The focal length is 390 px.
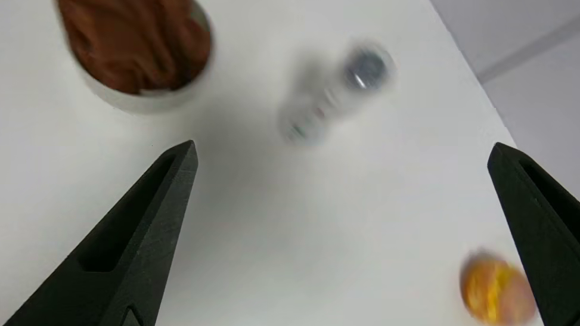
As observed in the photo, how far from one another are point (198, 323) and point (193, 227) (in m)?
0.083

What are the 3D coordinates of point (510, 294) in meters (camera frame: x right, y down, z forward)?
(0.241, 0.144, 0.406)

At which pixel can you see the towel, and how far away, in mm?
(126, 26), 281 mm

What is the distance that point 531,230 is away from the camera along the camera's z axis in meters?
0.099

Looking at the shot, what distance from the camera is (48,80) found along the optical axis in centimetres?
33.5

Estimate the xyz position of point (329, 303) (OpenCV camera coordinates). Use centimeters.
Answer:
(4.0, 14.1, 38.2)

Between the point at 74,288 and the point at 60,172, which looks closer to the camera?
the point at 74,288

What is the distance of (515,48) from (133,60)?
478 millimetres

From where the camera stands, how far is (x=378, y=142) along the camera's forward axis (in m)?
0.463

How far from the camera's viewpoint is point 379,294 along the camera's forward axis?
407 millimetres

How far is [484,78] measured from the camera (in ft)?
1.822

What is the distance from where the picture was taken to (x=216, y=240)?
0.356 meters

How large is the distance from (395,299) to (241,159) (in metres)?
0.224

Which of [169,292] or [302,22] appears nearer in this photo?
[169,292]

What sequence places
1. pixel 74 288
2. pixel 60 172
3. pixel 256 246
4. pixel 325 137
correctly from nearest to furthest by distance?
1. pixel 74 288
2. pixel 60 172
3. pixel 256 246
4. pixel 325 137

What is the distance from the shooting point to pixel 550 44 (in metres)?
0.474

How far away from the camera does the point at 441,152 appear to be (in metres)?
0.498

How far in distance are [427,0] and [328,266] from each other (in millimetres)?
426
